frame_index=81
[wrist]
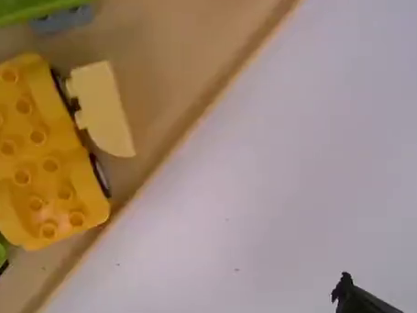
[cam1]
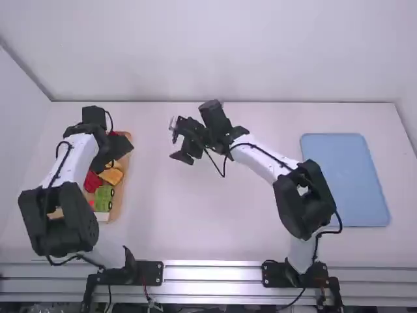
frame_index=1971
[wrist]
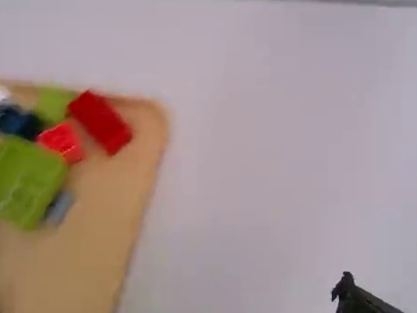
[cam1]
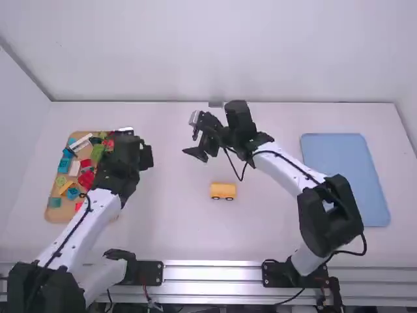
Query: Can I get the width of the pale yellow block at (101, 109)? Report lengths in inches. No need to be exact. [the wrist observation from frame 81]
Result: 1 inch or so.
